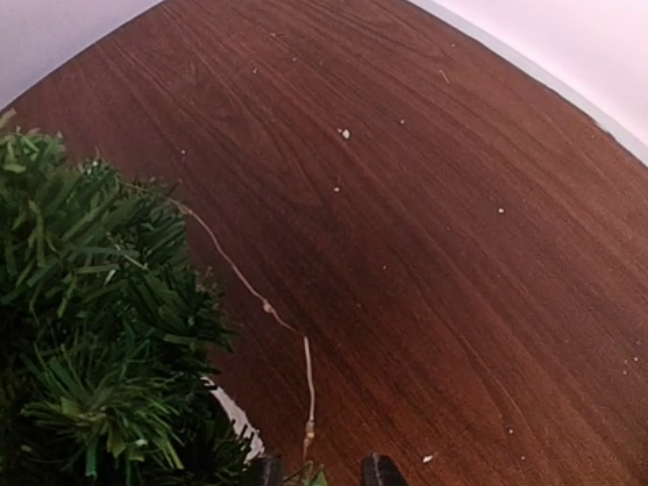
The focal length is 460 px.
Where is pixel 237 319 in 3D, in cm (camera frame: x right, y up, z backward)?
(-5.8, -5.2, -30.7)

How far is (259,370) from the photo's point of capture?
0.29 m

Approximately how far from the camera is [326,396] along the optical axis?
0.28 meters

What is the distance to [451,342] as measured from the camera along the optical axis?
28.0 cm

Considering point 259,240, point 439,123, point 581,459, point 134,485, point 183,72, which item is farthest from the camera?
point 183,72

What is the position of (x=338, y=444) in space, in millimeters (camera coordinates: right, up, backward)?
(9, -121, -260)

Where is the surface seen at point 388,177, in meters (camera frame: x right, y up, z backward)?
(0.049, 0.049, -0.344)

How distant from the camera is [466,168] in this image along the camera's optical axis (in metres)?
0.34

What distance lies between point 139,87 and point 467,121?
0.33 meters

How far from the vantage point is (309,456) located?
258 mm

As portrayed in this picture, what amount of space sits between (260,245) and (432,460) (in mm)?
187

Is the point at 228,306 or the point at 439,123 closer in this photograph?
the point at 228,306

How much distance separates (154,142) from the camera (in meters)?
0.40

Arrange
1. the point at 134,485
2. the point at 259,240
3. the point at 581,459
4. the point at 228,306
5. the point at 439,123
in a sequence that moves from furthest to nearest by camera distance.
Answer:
1. the point at 439,123
2. the point at 259,240
3. the point at 228,306
4. the point at 581,459
5. the point at 134,485

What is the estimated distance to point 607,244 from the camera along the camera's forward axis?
0.960 feet

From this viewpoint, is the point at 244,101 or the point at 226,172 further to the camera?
the point at 244,101

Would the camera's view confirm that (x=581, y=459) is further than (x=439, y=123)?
No

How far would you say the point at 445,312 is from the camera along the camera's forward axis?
290mm

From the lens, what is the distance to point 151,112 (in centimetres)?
41.8

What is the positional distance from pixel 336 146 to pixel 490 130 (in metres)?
0.13

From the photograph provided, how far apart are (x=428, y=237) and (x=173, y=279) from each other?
23.1 centimetres

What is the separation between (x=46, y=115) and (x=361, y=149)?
1.204 ft

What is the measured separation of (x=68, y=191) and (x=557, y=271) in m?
0.29
